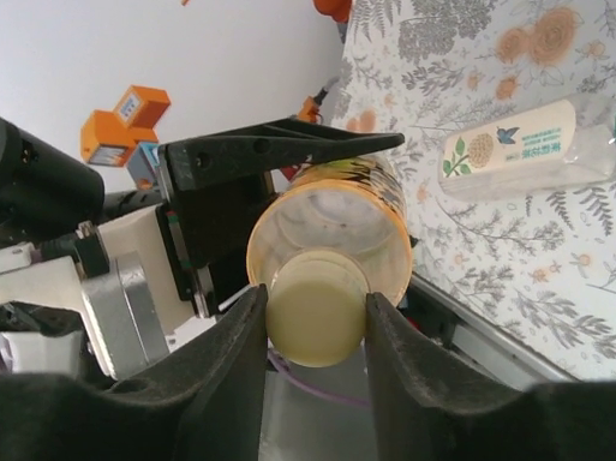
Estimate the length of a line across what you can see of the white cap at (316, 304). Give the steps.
Physical size ≈ 3.6 cm
Opposite edges: (312, 366), (321, 249)
Size in the image = sqrt((321 - 312)^2 + (366 - 249)^2) = 117 px
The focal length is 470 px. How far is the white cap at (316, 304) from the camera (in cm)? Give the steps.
Distance from the camera = focal length * physical size / size in the image = 470 * 3.6 / 117 = 14.5 cm
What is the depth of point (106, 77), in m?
0.633
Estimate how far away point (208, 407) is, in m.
0.070
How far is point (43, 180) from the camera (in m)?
0.236
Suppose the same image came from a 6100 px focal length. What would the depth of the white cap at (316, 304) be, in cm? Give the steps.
Distance from the camera = focal length * physical size / size in the image = 6100 * 3.6 / 117 = 187.7 cm
